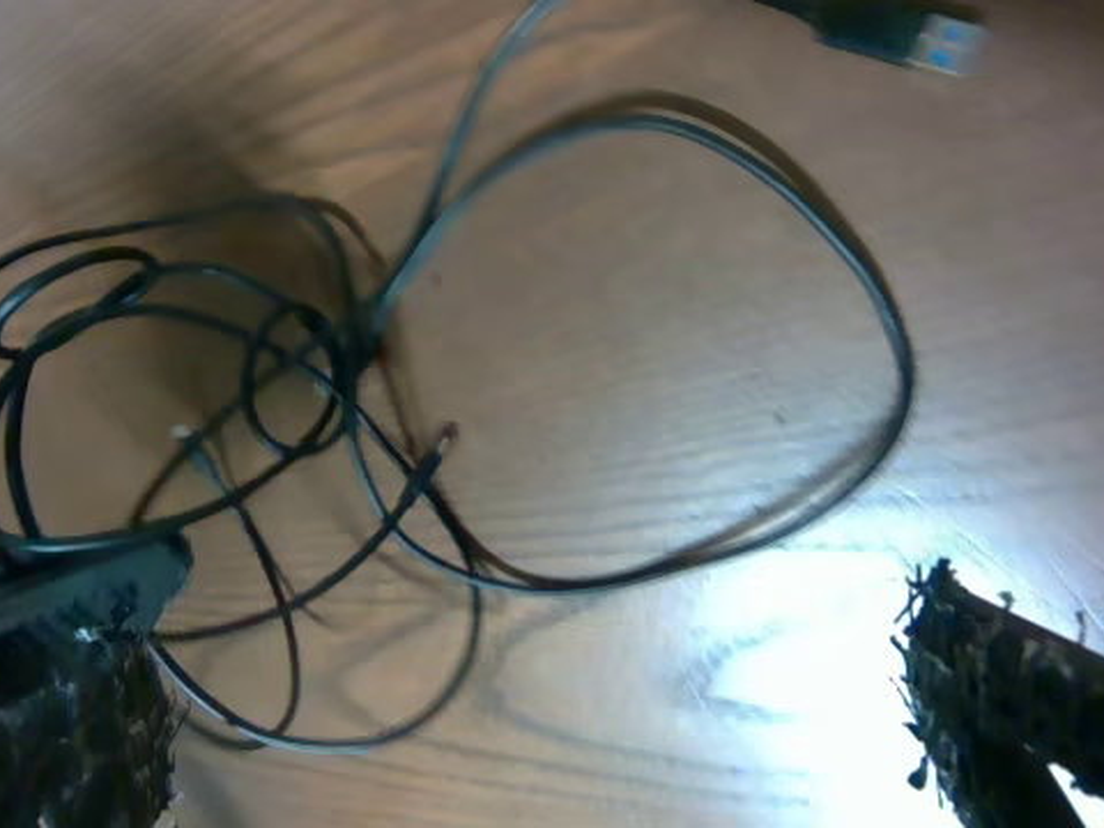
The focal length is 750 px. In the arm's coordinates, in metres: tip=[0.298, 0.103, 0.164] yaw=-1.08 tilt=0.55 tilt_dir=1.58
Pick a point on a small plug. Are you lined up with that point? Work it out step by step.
Small plug: at (909, 35)
Spot straight below the gripper: (767, 433)
Gap right in the image ≈ 0.032 m
Gap up in the image ≈ 0.117 m
Image right, in the arm's axes = (cos(yaw), sin(yaw)) = (cos(-1.08), sin(-1.08)) = (0.471, -0.882)
Image up, in the arm's axes = (-sin(yaw), cos(yaw)) = (0.882, 0.471)
Move = gap right * image right + gap up * image up = 0.032 * (0.471, -0.882) + 0.117 * (0.882, 0.471) = (0.118, 0.027) m
Target = tip + move = (0.298, 0.103) + (0.118, 0.027) = (0.416, 0.130) m
Distance to move = sqrt(0.118^2 + 0.027^2) = 0.121 m
Lined up (within 0.02 m)? 0.121 >= 0.02, so no
